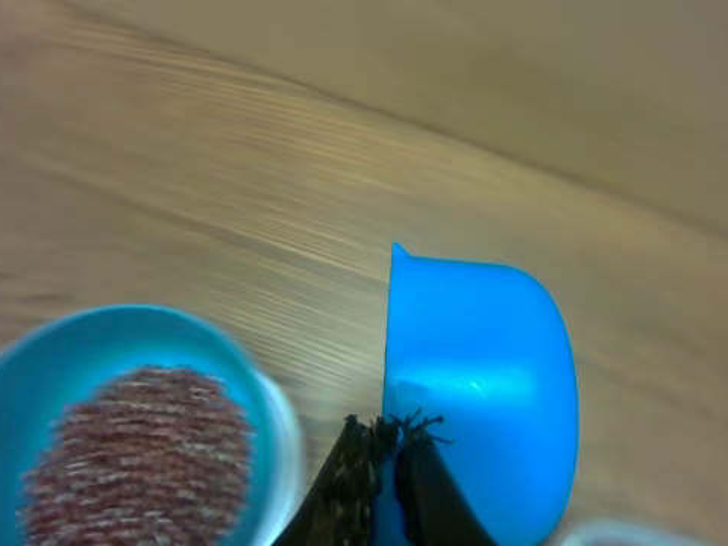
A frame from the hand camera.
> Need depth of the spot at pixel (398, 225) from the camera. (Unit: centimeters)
around 41.4 centimeters
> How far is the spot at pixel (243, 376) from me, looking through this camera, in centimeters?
around 30.0 centimeters
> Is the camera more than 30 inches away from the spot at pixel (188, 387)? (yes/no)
no
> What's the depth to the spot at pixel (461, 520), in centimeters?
around 5.9 centimeters
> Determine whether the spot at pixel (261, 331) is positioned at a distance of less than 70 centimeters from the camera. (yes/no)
yes
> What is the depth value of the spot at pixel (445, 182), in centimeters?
around 43.1 centimeters
